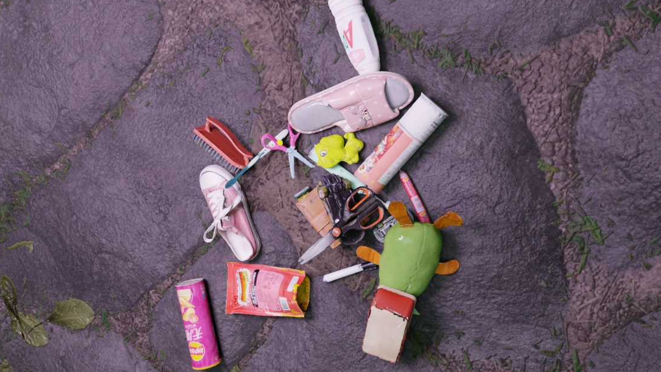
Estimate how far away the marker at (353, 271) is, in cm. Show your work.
Edges: (322, 279), (375, 264)
Real size across the line of sight ≈ 12.2 cm
Apparent size = √((375 − 322)² + (279 − 264)²) = 55 px
Focal length ≈ 550 px
Distance from the camera = focal length × real size / apparent size = 550 × 12.2 / 55 = 122.0 cm
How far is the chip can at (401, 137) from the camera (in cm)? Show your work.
Edges: (435, 103), (365, 184)
Real size across the line of sight ≈ 21.9 cm
Apparent size = √((435 − 365)² + (184 − 103)²) = 107 px
Distance from the camera = focal length × real size / apparent size = 550 × 21.9 / 107 = 112.6 cm
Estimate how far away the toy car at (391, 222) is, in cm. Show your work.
Edges: (375, 237), (410, 212)
Real size across the line of sight ≈ 9.3 cm
Apparent size = √((410 − 375)² + (237 − 212)²) = 43 px
Distance from the camera = focal length × real size / apparent size = 550 × 9.3 / 43 = 119.0 cm
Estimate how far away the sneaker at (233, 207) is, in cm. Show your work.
Edges: (207, 165), (241, 261)
Real size across the line of sight ≈ 23.3 cm
Apparent size = √((241 − 207)² + (261 − 165)²) = 102 px
Distance from the camera = focal length × real size / apparent size = 550 × 23.3 / 102 = 125.6 cm
